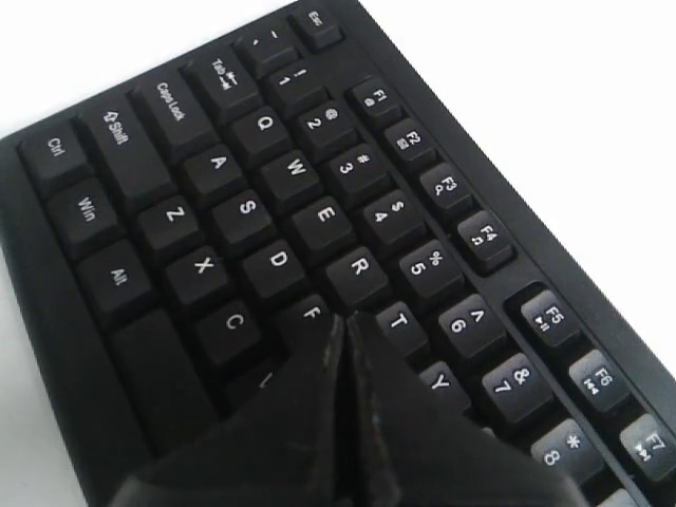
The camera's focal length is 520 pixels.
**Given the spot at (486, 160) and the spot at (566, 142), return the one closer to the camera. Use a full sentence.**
Of the spot at (486, 160) and the spot at (566, 142), nearest the camera position is the spot at (486, 160).

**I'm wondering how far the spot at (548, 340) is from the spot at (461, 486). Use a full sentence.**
The real-world distance between the spot at (461, 486) and the spot at (548, 340) is approximately 0.099 m.

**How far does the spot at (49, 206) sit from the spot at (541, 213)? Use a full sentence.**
The real-world distance between the spot at (541, 213) and the spot at (49, 206) is approximately 0.157 m.

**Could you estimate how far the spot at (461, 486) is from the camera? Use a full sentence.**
From where the picture was taken, the spot at (461, 486) is about 0.052 m away.

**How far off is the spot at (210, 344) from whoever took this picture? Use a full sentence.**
Judging by eye, the spot at (210, 344) is 0.140 m from the camera.

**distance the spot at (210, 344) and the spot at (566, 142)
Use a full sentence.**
The straight-line distance between the spot at (210, 344) and the spot at (566, 142) is 0.141 m.

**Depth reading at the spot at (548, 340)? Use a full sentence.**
The spot at (548, 340) has a depth from the camera of 0.140 m.

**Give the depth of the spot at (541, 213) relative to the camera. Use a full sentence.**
The estimated depth of the spot at (541, 213) from the camera is 0.179 m.

